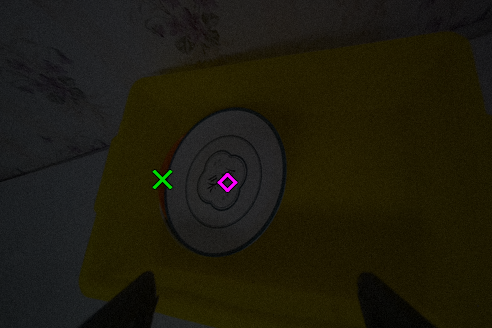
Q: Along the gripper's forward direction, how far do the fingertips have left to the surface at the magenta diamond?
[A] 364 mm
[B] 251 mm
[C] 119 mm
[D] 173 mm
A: [D]
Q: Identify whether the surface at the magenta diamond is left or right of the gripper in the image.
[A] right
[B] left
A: [B]
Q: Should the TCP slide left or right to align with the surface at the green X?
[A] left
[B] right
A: [A]
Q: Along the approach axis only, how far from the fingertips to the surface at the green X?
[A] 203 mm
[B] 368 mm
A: [A]
